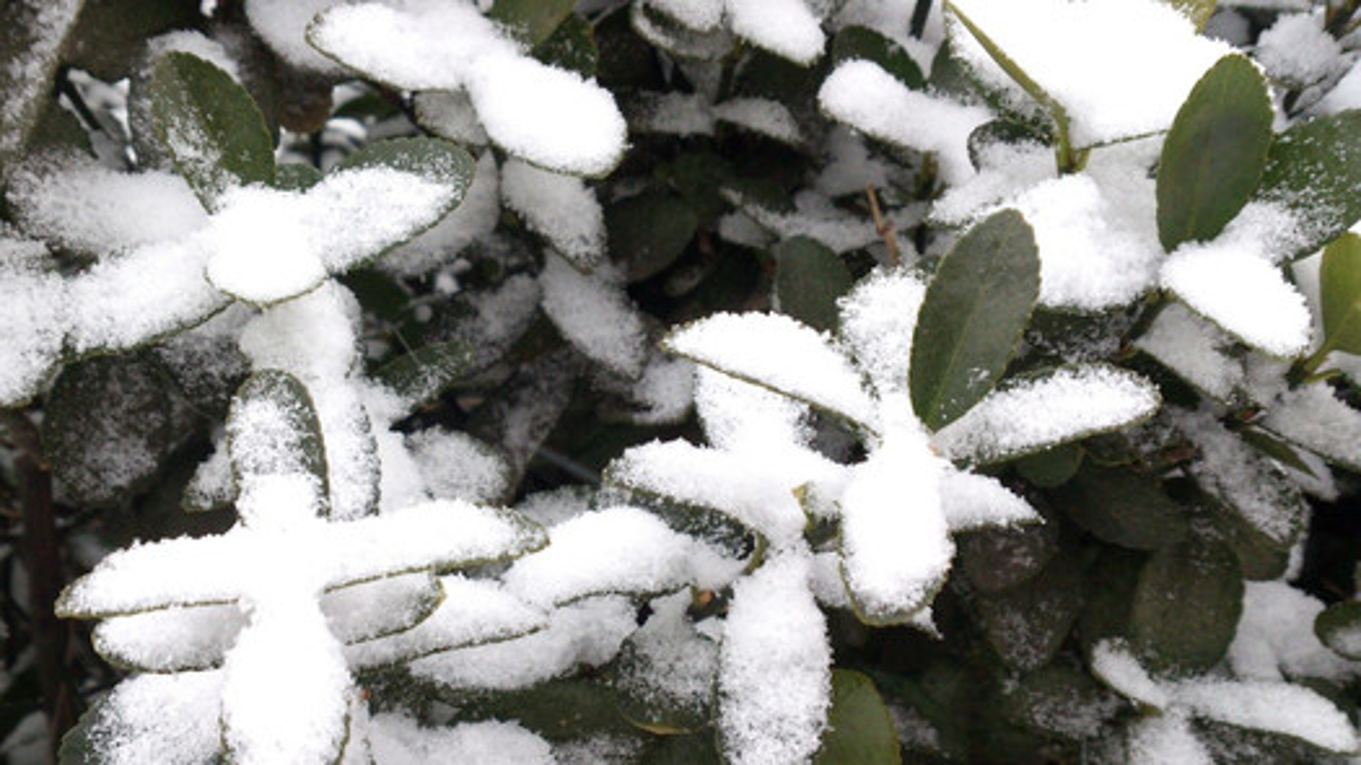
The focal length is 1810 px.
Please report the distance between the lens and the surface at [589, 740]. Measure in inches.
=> 15.8 in
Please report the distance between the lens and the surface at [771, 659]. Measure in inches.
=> 14.0 in
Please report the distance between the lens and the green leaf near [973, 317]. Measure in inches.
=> 13.6 in
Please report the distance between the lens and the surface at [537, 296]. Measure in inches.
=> 18.6 in
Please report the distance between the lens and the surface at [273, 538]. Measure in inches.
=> 13.4 in
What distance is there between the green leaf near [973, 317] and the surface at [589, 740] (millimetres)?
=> 127 mm
